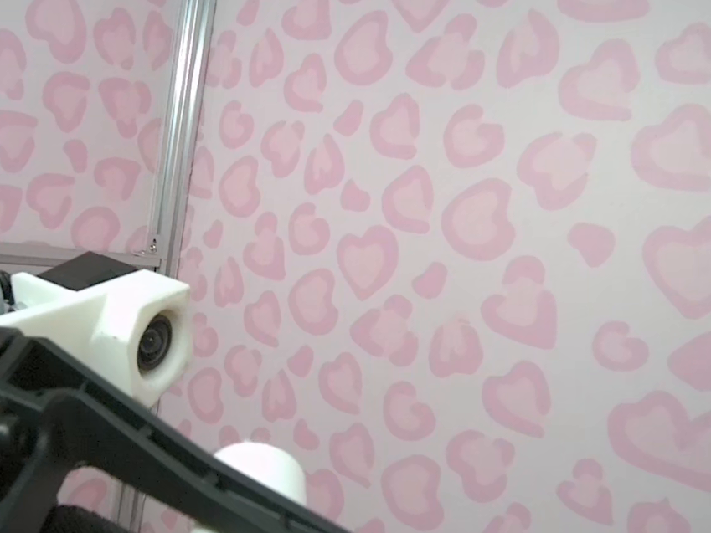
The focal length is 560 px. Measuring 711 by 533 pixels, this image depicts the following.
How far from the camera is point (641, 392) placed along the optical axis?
519 mm

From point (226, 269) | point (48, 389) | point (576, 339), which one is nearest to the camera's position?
point (48, 389)

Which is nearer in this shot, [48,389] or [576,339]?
[48,389]

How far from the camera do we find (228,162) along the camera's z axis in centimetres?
74.2

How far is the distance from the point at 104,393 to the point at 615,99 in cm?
54.1

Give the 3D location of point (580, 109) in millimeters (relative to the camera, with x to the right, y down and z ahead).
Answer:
(187, -124, 565)

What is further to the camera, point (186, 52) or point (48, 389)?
point (186, 52)

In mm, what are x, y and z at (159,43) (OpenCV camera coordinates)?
(-260, -273, 732)

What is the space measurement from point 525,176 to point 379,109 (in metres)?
0.17

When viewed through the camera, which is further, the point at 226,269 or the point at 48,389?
the point at 226,269

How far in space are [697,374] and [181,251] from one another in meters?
0.58

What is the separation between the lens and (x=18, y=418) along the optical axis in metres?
0.09

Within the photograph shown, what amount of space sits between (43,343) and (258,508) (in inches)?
2.13

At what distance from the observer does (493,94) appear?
23.66 inches

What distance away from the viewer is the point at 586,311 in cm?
54.4

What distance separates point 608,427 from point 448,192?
0.25 metres

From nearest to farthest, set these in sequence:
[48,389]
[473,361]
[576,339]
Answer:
[48,389]
[576,339]
[473,361]

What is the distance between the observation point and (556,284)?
557mm

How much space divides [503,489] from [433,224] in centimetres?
25.0

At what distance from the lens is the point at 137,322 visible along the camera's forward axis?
0.514 ft

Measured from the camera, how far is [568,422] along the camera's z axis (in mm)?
539

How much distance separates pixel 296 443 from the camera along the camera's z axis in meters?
0.66

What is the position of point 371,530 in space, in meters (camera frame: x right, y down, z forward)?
(0.015, 0.272, 0.611)
